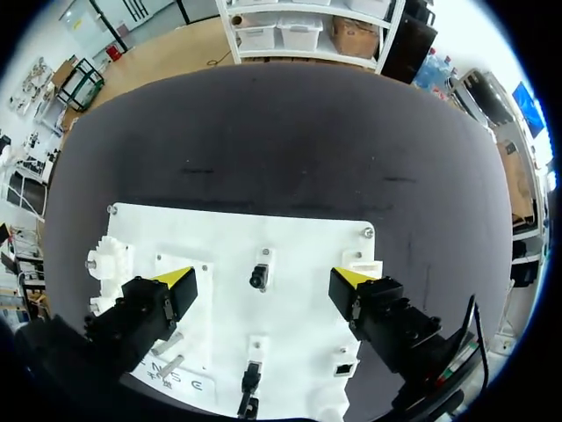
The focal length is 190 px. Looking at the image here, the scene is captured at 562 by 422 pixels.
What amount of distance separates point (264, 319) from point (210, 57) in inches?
70.65

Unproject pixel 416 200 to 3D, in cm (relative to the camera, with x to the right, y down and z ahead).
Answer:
(15.6, -0.6, 15.3)

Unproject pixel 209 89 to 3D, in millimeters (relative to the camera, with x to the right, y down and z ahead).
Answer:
(-82, -156, 205)

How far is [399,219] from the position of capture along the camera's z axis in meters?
0.15

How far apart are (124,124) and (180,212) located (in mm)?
211

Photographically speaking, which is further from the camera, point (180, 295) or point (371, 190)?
point (371, 190)

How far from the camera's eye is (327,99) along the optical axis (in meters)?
0.19

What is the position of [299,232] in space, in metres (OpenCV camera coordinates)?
(0.023, 0.022, 0.149)

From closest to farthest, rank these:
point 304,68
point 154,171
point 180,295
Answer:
point 180,295 < point 154,171 < point 304,68

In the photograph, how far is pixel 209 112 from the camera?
0.20 meters

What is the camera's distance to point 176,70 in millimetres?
1181

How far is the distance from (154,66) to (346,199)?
225.5cm

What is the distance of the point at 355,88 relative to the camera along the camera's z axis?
19.0cm

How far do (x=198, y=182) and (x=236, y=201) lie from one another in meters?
0.04

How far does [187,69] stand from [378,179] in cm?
173.6

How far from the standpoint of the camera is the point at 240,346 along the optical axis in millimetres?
130

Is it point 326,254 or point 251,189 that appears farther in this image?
point 251,189

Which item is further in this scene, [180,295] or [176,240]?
[176,240]

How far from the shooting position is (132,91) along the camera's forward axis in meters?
0.23

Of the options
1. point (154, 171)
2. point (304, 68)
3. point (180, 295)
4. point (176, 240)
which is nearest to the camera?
point (180, 295)

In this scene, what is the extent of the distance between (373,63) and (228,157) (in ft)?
4.62

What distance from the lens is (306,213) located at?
160 mm

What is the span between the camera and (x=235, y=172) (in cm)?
17.4
